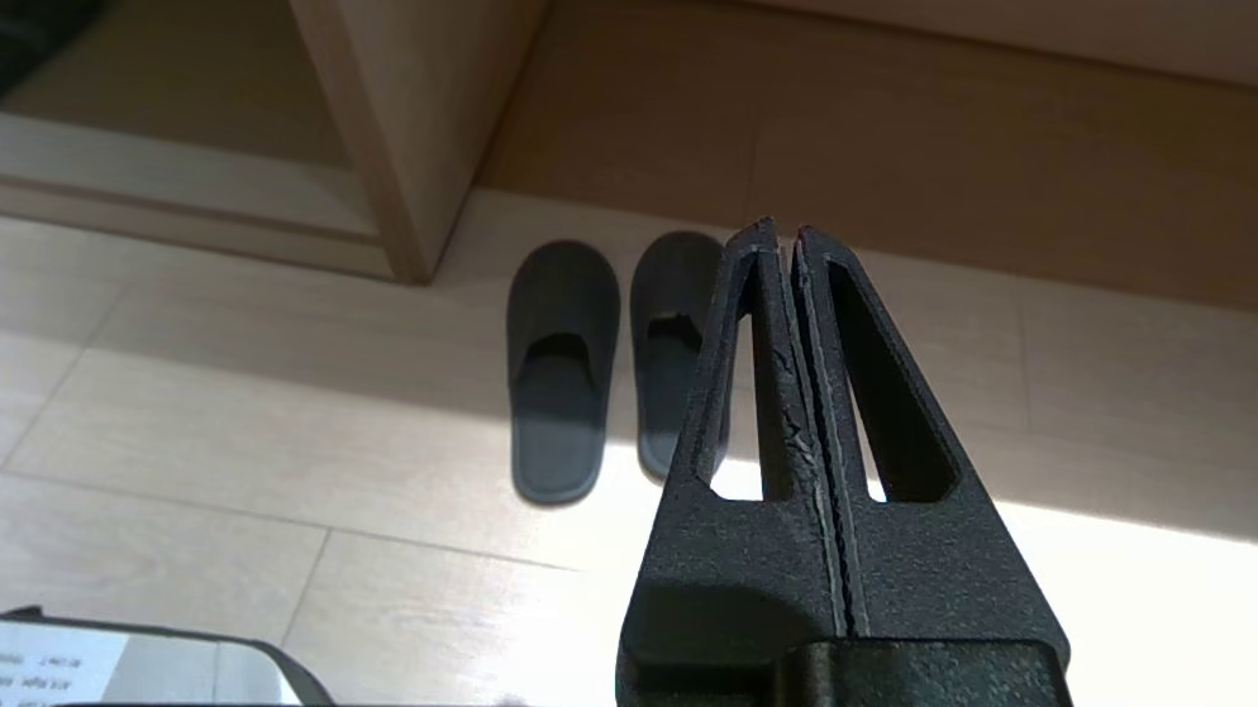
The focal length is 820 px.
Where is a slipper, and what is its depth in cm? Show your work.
Position in the image: (565, 286)
Edge pixels: (509, 372), (610, 372)
Size in the image = 610 - 509 = 101 px
Real size: about 9.5 cm
Distance from the camera = focal length * real size / size in the image = 820 * 9.5 / 101 = 77.1 cm
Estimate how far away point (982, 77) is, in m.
1.069
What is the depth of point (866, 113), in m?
1.012
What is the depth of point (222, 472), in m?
0.704
